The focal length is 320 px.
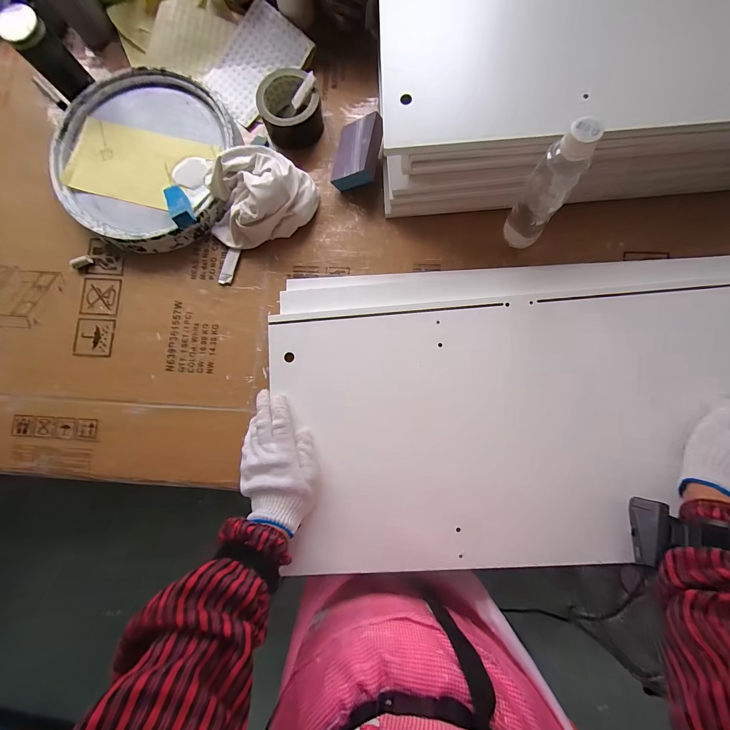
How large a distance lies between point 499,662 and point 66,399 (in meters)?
0.69

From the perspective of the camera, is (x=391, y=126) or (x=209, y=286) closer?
(x=391, y=126)

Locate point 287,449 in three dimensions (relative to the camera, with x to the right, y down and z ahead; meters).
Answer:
(-0.099, 0.108, 0.412)

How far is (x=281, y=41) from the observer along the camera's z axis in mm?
518

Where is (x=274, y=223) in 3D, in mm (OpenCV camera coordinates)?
(-135, -212, 479)

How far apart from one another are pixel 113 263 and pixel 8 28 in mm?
308

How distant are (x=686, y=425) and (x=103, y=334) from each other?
815 millimetres

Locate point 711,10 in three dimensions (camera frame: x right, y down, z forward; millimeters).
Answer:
(485, -496, 449)

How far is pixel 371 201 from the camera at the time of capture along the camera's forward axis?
1.683 feet

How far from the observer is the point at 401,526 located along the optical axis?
42.2cm

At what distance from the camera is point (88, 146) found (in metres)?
0.50

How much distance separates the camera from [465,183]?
1.464 feet

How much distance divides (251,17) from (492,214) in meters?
0.50

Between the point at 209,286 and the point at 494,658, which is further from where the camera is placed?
the point at 209,286

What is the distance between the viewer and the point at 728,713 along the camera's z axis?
22.6 centimetres

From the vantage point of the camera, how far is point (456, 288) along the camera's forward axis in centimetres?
46.2

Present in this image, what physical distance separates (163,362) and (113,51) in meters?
0.54

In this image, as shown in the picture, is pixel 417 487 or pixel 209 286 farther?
pixel 209 286

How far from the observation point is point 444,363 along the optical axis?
1.458 ft

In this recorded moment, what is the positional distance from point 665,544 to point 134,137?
34.68 inches

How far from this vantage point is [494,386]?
0.44 m
